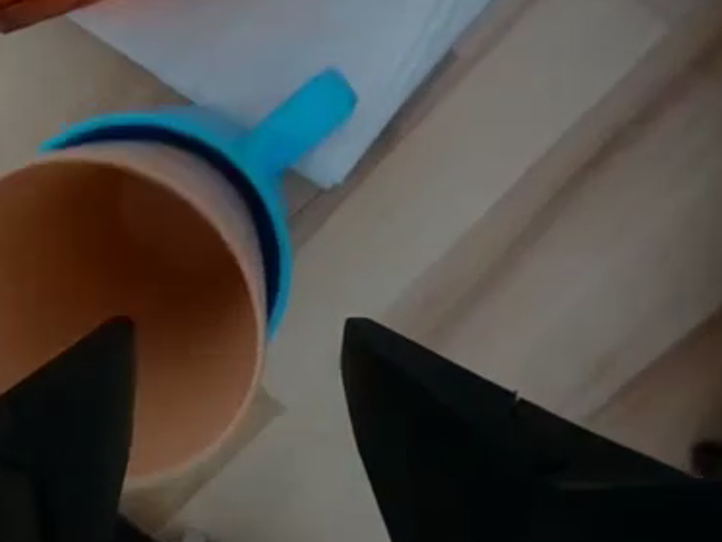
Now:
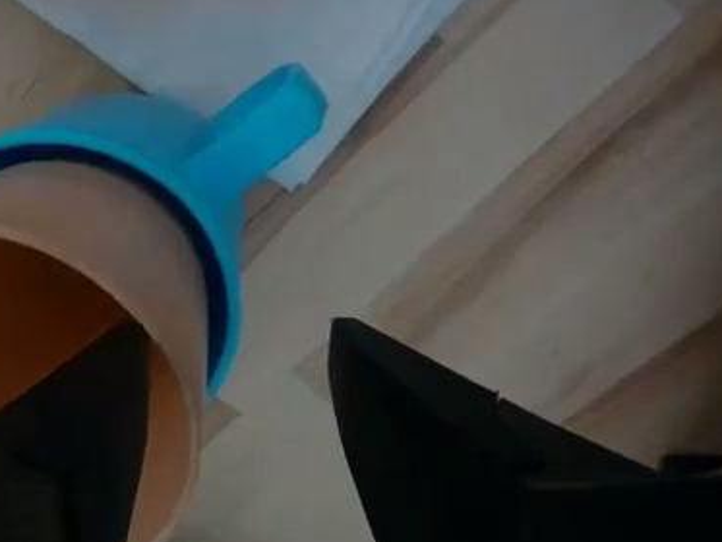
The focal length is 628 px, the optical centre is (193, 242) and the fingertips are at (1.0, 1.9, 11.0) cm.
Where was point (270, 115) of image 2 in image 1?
[311, 102]
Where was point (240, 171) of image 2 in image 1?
[288, 150]
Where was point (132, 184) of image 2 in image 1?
[199, 159]
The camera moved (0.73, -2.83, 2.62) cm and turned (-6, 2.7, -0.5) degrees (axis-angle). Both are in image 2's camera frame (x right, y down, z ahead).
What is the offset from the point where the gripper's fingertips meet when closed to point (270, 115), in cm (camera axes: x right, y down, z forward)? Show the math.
In image 1: (311, 102)
Lens distortion: small
With the camera's turn undone = (311, 102) rotated by (6, -2.7, 0.5) degrees = (285, 33)
Shift in y = 33 - 115 = -82 px
Pixels from centre = 33 - 242 = -209 px
Depth = (focal length × move down - pixels from centre × move ahead) / shift = (628 × (-2.83) - (-209) × 2.62) / (-82) = (-1777.24 - (-547.58)) / (-82) = -1229.66 / (-82) = 15.0 cm
Right of the camera = (x - centre x) × depth / focal length = (270 - 193) × 15.0 / 628 = 1.8 cm
Down from the camera = (y - centre y) × depth / focal length = (115 - 242) × 15.0 / 628 = -3.0 cm
Offset = (right, down, depth) - fingertips = (1.8, -3.0, 15.0) - (1.0, 1.9, 11.0) = (0.8, -4.9, 4.0) cm
Would closing now pinch that exact spot? no
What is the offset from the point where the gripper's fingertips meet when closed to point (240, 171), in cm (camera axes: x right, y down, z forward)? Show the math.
In image 1: (288, 150)
Lens distortion: small
With the camera's turn undone = (288, 150) rotated by (6, -2.7, 0.5) degrees = (261, 83)
Shift in y = 83 - 171 = -88 px
Pixels from centre = 83 - 242 = -159 px
Depth = (focal length × move down - pixels from centre × move ahead) / shift = (628 × (-2.83) - (-159) × 2.62) / (-88) = (-1777.24 - (-416.58)) / (-88) = -1360.66 / (-88) = 15.5 cm
Right of the camera = (x - centre x) × depth / focal length = (240 - 193) × 15.5 / 628 = 1.2 cm
Down from the camera = (y - centre y) × depth / focal length = (171 - 242) × 15.5 / 628 = -1.8 cm
Offset = (right, down, depth) - fingertips = (1.2, -1.8, 15.5) - (1.0, 1.9, 11.0) = (0.2, -3.7, 4.5) cm
Would closing now pinch that exact spot? no
